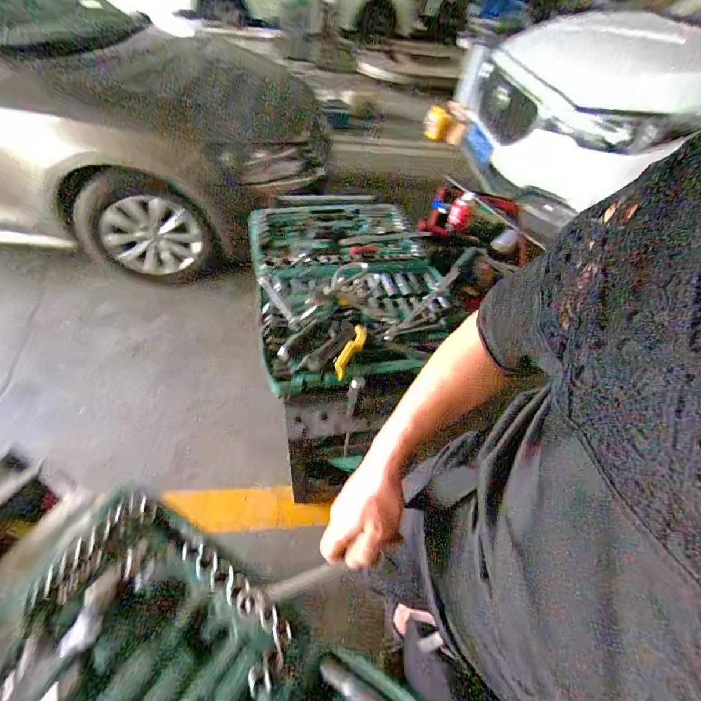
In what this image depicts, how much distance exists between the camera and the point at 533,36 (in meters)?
1.31

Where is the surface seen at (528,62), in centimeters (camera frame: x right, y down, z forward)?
(70.8, -114.7, 139.3)

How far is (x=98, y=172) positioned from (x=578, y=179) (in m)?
2.02

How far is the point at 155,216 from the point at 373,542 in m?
1.63

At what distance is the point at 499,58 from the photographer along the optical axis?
4.722ft

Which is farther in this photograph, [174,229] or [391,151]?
[391,151]

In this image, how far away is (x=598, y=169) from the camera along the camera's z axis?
1.54m

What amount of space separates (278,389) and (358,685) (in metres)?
0.40

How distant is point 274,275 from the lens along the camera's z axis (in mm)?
778

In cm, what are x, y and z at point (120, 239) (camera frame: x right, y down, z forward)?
(-100.3, -48.6, 152.9)

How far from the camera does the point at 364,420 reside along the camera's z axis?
2.204 ft

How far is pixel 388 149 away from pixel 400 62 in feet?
1.67

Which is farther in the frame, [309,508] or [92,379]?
[92,379]

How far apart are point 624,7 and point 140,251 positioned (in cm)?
206.4

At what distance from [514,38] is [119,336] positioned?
201.5cm

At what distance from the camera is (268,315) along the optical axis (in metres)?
0.70

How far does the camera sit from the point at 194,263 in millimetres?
1690

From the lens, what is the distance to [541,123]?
56.34 inches

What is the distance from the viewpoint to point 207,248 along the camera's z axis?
5.556ft

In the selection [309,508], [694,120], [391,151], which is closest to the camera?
[309,508]

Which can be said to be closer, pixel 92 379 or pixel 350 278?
pixel 350 278

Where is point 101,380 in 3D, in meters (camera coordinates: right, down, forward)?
(-1.074, 0.132, 1.512)

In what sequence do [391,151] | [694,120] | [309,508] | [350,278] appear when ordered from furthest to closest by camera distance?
1. [391,151]
2. [694,120]
3. [309,508]
4. [350,278]
